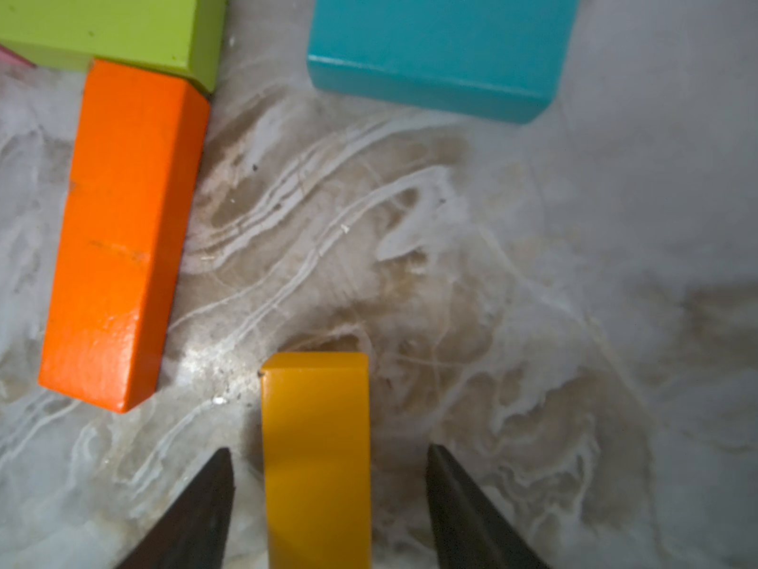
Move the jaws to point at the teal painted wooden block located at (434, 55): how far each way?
Right by 2.4 centimeters, then up by 9.9 centimeters

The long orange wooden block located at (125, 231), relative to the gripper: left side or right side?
Left

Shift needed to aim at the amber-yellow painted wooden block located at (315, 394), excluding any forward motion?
Left by 0.5 centimeters, then up by 2.8 centimeters

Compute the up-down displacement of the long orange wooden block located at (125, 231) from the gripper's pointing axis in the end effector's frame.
Up by 6.1 centimeters

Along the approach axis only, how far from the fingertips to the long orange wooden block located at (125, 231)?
2.1 centimeters

